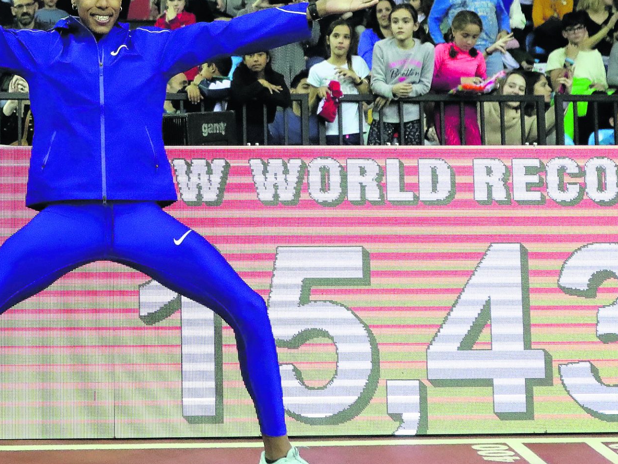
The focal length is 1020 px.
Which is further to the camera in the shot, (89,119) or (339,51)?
(339,51)

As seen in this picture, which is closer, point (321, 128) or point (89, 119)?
point (89, 119)

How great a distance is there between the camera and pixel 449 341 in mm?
5162

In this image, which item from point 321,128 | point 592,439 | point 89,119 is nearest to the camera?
point 89,119

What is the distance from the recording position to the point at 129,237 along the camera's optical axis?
398 centimetres

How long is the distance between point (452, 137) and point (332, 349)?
9.00ft

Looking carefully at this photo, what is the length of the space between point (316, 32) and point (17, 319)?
5.21 metres

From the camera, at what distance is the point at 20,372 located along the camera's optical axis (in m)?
4.99

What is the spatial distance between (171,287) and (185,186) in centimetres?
112

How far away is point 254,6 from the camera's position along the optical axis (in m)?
4.34

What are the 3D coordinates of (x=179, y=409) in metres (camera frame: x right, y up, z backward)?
(-0.64, -0.88, -5.05)

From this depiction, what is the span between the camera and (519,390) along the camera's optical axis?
5161 millimetres

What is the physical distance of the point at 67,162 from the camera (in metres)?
3.97

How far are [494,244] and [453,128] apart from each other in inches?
86.9

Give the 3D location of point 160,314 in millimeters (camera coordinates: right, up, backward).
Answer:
(-744, -414, -5087)

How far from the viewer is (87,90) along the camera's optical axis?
13.1 ft

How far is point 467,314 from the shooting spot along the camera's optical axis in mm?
5192

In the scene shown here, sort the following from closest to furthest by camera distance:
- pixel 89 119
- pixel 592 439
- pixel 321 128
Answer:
pixel 89 119 → pixel 592 439 → pixel 321 128

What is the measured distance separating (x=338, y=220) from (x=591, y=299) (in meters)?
1.34

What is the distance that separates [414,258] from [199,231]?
1.10 metres

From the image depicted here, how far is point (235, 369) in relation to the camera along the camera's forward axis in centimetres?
511

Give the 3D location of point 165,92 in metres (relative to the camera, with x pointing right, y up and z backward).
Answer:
(-0.60, 0.58, -4.20)

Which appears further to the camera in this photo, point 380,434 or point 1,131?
point 1,131
